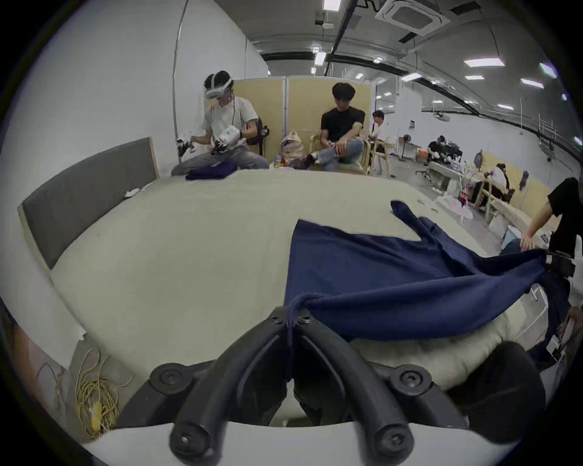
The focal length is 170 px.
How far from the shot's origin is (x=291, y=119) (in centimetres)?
173.0

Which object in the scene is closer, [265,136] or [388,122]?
[265,136]

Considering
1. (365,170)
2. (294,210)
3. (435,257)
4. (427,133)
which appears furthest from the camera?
(427,133)

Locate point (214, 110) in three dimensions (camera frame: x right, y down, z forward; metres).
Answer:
(-0.655, -1.045, 1.125)

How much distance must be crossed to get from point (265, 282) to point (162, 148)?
1.658 meters

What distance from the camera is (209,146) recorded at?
51.31 inches

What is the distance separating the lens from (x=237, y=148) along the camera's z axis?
1.294 metres

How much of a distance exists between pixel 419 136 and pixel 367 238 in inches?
338.35

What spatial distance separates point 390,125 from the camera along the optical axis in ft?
18.282

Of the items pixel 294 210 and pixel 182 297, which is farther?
pixel 294 210

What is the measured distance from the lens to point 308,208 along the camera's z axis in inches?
24.08

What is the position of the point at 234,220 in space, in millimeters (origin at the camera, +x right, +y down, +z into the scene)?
(-183, -43, 539)

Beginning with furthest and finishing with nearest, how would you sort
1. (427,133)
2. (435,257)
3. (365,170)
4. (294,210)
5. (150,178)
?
(427,133), (365,170), (150,178), (294,210), (435,257)

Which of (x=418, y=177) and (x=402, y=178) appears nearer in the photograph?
(x=402, y=178)

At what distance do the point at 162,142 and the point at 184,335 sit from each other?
1688mm

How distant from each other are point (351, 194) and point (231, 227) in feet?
1.787

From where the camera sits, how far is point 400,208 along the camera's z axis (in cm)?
57.0

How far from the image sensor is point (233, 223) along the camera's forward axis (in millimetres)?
524

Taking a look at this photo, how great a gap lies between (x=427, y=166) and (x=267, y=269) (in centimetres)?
490.3

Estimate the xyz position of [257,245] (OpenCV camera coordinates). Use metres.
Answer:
(-0.087, 0.030, 0.435)

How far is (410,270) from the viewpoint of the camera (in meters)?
0.331

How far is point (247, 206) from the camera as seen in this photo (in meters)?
0.626

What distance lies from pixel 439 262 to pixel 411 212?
0.236m
